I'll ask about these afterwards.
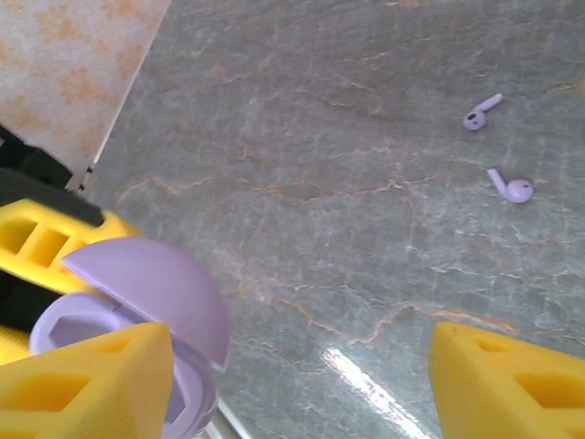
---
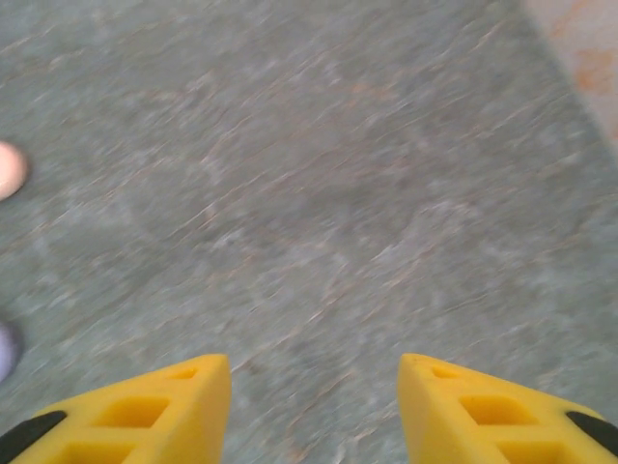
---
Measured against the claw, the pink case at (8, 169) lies left.
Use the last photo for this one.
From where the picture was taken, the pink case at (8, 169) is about 29.8 cm away.
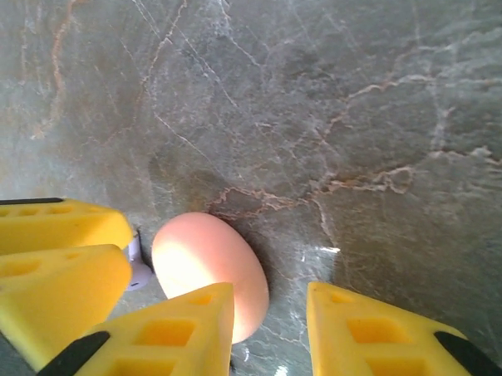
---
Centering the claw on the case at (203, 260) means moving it 2.1 cm left and 0.4 cm up.
